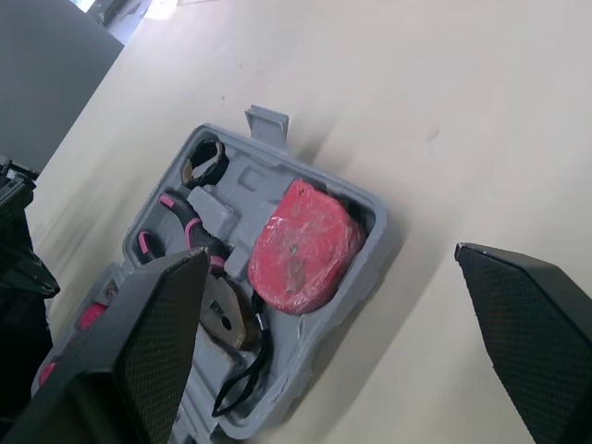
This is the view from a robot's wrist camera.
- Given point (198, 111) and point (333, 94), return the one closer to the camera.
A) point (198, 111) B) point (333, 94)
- B
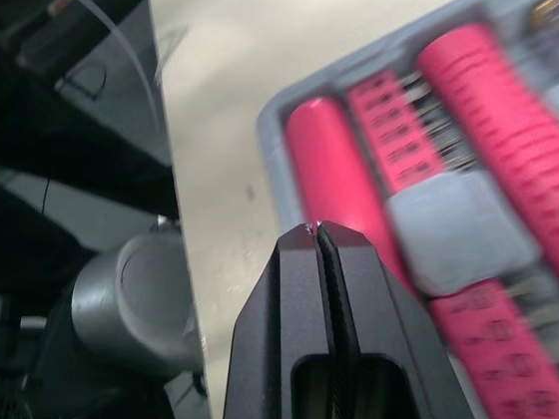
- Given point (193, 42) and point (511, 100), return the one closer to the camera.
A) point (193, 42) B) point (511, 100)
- B
